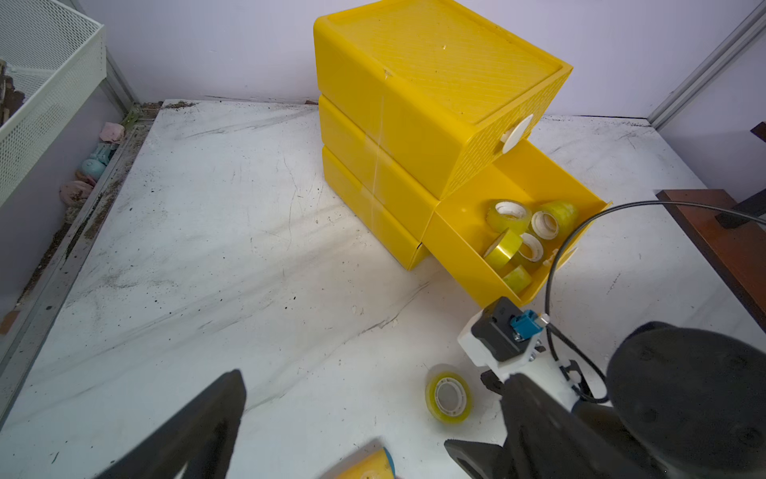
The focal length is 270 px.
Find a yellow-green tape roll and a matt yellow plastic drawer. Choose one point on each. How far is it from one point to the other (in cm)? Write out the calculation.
Yellow-green tape roll: pixel (509, 215), depth ≈ 34.5 cm
Matt yellow plastic drawer: pixel (405, 248), depth ≈ 35.1 cm
Difference in the image plane ≈ 13.9 cm
Depth difference = 35.1 − 34.5 = 0.6 cm
Distance = √(difference in the image plane² + depth difference²) = √(13.9² + 0.6²) = 13.9 cm
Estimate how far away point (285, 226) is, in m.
0.408
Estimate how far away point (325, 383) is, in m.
0.308
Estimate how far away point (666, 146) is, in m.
0.627
